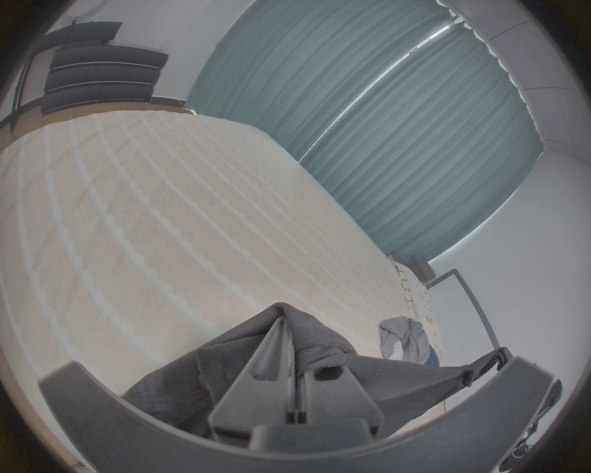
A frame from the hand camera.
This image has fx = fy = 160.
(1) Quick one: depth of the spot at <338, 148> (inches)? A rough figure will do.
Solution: Approximately 49 inches.
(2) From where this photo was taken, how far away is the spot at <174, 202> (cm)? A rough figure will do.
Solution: The spot at <174, 202> sits about 26 centimeters away.
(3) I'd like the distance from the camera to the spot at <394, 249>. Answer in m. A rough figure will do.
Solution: Around 1.52 meters.
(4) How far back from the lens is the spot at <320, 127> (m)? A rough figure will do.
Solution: It's about 1.20 meters away.
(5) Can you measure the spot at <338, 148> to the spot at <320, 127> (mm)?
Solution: roughly 241 millimeters
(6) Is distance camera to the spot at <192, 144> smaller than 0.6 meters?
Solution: Yes.
